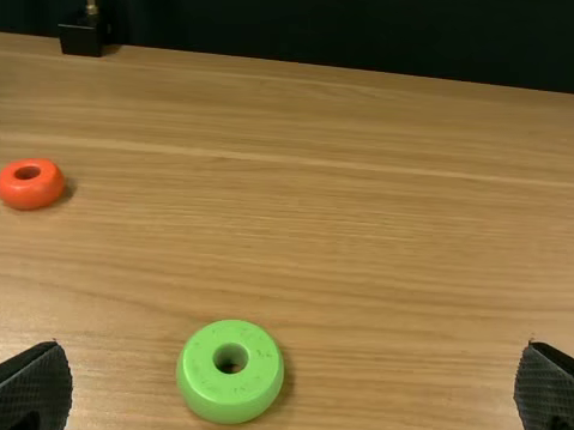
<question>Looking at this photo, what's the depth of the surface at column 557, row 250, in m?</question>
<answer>approx. 0.356 meters</answer>
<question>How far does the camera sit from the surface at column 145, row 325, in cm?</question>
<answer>approx. 26.6 centimeters</answer>
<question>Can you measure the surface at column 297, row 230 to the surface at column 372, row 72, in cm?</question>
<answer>approx. 33.8 centimeters</answer>
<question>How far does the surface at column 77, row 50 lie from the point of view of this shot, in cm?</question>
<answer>approx. 54.0 centimeters</answer>
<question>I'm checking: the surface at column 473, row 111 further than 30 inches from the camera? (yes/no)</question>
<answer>no</answer>
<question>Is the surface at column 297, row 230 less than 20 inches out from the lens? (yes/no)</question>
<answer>yes</answer>
